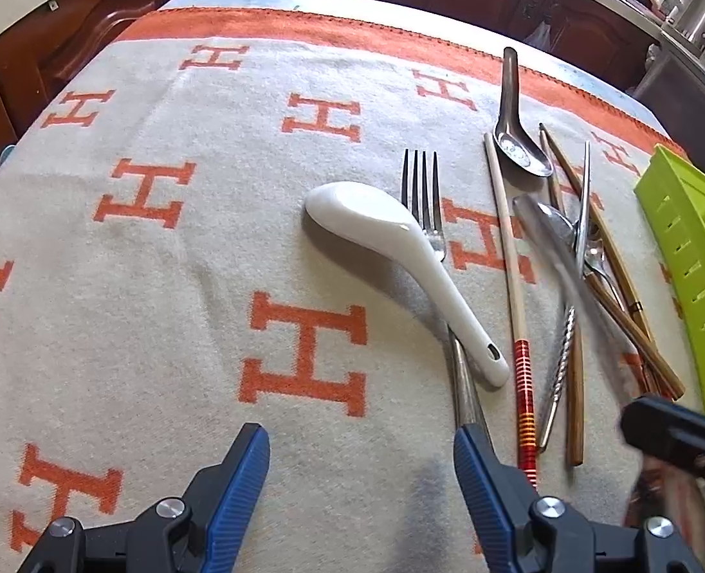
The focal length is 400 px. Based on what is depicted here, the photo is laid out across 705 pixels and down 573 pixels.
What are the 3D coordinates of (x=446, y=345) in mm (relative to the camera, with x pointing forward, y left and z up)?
(158, -39, -24)

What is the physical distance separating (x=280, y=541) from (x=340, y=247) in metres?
0.121

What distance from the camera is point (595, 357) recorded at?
0.169 meters

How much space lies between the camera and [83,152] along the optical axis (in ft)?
0.602

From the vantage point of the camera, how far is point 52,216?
15.8 centimetres

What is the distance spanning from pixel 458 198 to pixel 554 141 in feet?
0.415

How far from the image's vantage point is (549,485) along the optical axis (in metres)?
0.132

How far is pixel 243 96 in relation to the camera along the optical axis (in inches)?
8.88

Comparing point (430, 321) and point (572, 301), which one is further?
point (572, 301)

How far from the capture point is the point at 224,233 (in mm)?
169

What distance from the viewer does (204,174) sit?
185mm

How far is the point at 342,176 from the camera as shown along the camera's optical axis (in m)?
0.198

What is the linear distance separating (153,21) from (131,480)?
1.280 feet

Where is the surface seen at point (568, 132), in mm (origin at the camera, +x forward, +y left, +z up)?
(283, -181, 136)

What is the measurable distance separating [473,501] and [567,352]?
3.94 inches

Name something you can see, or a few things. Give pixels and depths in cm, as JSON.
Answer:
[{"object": "white spoon", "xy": [398, 253], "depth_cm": 15.8}, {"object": "orange-lettered blanket", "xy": [115, 317], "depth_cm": 13.9}, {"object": "fork", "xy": [425, 200], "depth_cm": 19.2}]

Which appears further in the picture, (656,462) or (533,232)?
(533,232)
